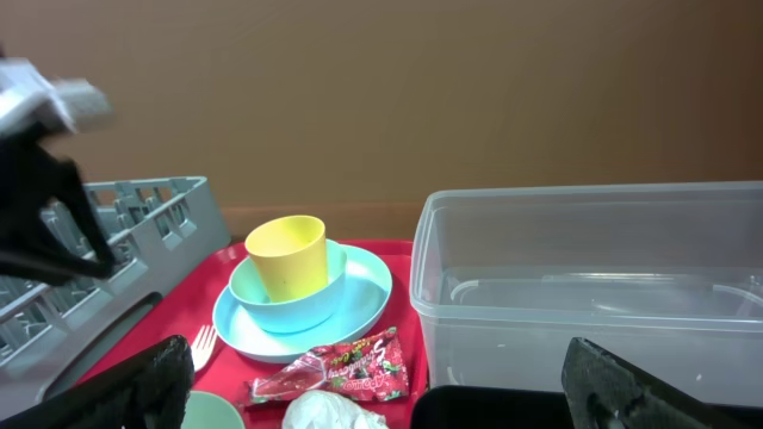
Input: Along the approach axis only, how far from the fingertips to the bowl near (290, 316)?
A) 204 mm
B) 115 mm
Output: A) 204 mm
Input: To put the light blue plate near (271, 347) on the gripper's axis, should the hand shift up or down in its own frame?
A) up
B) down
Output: B) down
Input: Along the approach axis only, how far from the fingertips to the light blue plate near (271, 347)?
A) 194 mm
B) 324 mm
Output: A) 194 mm
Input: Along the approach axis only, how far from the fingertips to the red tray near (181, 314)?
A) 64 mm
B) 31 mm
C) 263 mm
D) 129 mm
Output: C) 263 mm
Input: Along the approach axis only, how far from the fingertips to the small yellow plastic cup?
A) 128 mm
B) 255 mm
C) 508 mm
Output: B) 255 mm
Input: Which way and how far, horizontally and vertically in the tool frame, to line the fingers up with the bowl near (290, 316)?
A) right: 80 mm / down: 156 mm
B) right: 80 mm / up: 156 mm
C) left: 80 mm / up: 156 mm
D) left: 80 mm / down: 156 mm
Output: D) left: 80 mm / down: 156 mm
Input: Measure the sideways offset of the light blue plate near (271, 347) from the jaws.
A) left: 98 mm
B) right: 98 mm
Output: A) left: 98 mm
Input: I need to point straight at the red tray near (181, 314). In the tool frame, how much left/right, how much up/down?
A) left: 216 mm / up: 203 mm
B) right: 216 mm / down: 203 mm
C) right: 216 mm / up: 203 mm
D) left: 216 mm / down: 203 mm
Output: D) left: 216 mm / down: 203 mm
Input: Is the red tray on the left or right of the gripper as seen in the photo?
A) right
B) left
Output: B) left
